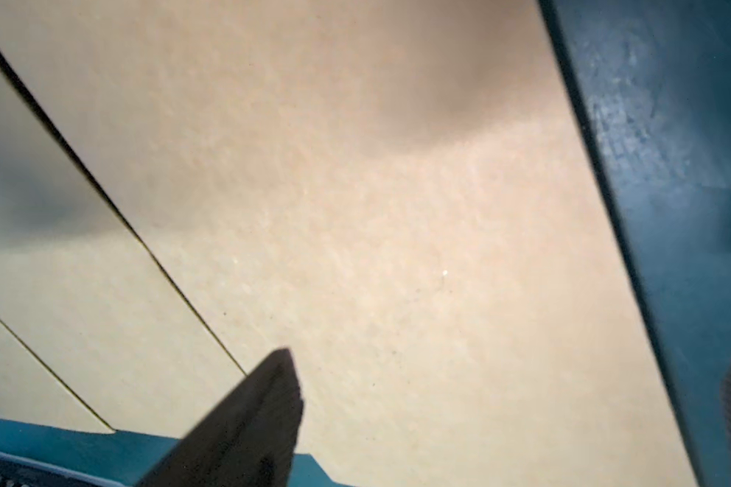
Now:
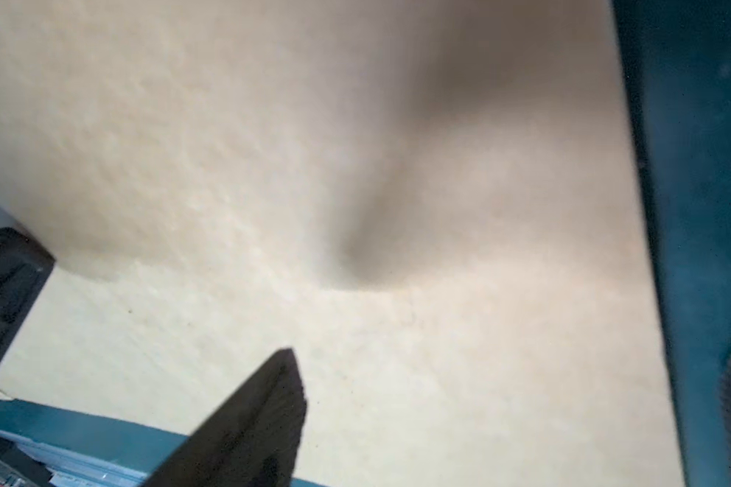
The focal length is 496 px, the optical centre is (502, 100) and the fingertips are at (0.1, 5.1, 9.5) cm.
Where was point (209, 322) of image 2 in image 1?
[287, 312]
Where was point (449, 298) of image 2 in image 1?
[469, 260]
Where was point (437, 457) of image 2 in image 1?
[475, 434]
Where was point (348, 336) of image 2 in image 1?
[395, 307]
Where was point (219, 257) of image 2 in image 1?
[298, 245]
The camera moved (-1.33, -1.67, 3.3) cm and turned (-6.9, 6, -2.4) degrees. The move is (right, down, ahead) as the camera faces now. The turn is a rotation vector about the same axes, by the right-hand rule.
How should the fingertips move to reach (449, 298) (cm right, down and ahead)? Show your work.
Same point in image 1: (469, 260)
Lens distortion: small
Corrected for the turn = (469, 260) rotated by (6.9, -6, 2.4) degrees = (413, 195)
Shift in y = 195 - 298 = -103 px
Pixels from centre = 195 - 100 = 95 px
Depth = (focal length × move down - pixels from centre × move ahead) / shift = (496 × (-1.67) - 95 × 3.3) / (-103) = (-828.32 - 313.5) / (-103) = -1141.82 / (-103) = 11.1 cm
Right of the camera ≈ -1.2 cm
Down from the camera ≈ 4.1 cm
Offset = (right, down, depth) - fingertips = (-1.2, 4.1, 11.1) - (0.1, 5.1, 9.5) = (-1.3, -1.0, 1.6) cm
Between the fingers? no
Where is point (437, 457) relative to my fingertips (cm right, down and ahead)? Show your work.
Same point in image 1: (475, 434)
Lens distortion: small
Corrected for the turn = (475, 434) rotated by (6.9, -6, 2.4) degrees = (414, 354)
Shift in y = 354 - 457 = -103 px
Pixels from centre = 354 - 100 = 254 px
Depth = (focal length × move down - pixels from centre × move ahead) / shift = (496 × (-1.67) - 254 × 3.3) / (-103) = (-828.32 - 838.2) / (-103) = -1666.52 / (-103) = 16.2 cm
Right of the camera ≈ -2.1 cm
Down from the camera ≈ 10.9 cm
Offset = (right, down, depth) - fingertips = (-2.1, 10.9, 16.2) - (0.1, 5.1, 9.5) = (-2.2, 5.8, 6.7) cm
Between the fingers? no
